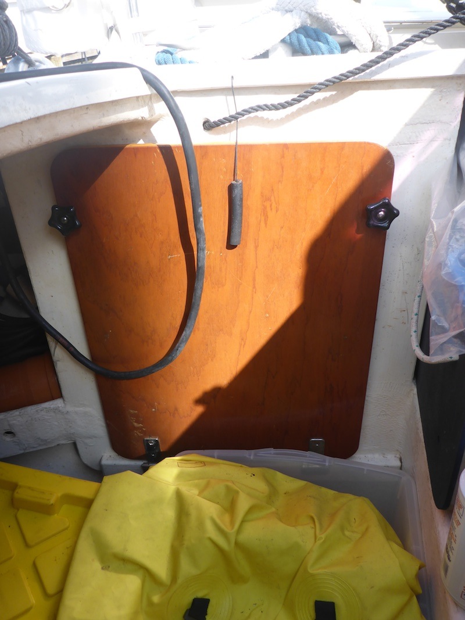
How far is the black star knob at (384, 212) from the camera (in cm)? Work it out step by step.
Opposite edges: (366, 214), (399, 214)
Real size ≈ 4.6 cm
Apparent size = 399 − 366 = 33 px
Focal length ≈ 500 px
Depth = focal length × real size / apparent size = 500 × 4.6 / 33 = 69.7 cm
